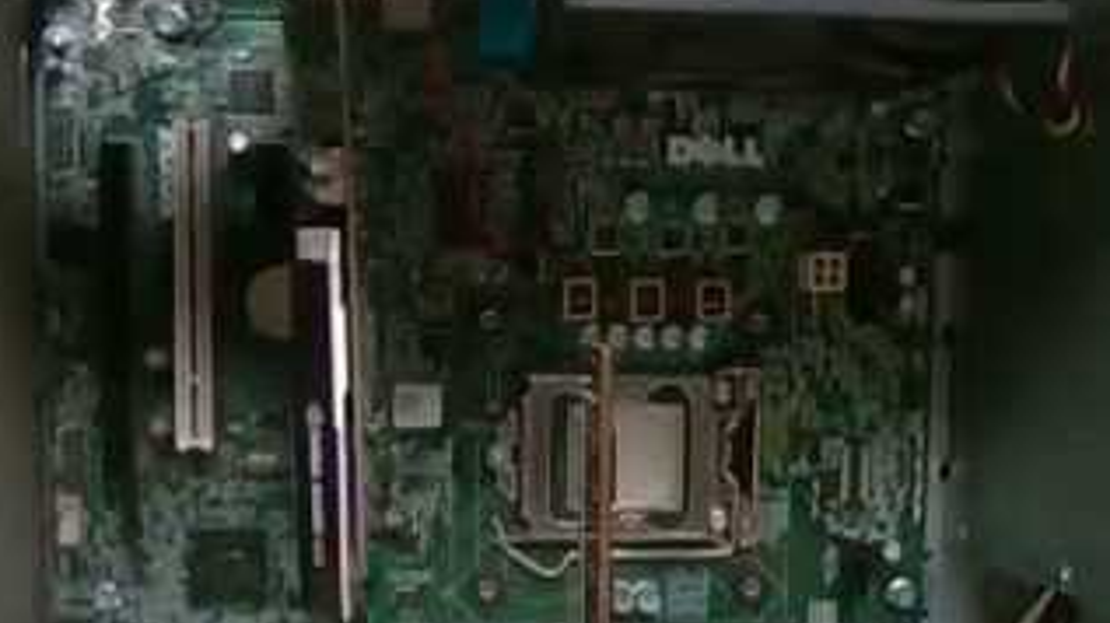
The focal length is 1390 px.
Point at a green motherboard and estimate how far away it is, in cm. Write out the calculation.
Pixel: (716, 236)
Endpoints: (47, 432), (926, 422)
Size in pixels = sqrt((926 - 47)^2 + (432 - 422)^2) = 879 px
Real size: about 24.4 cm
Distance = focal length * real size / size in pixels = 1390 * 24.4 / 879 = 38.6 cm
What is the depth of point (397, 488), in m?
0.384
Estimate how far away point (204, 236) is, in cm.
36.0
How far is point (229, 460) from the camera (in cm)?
38.1
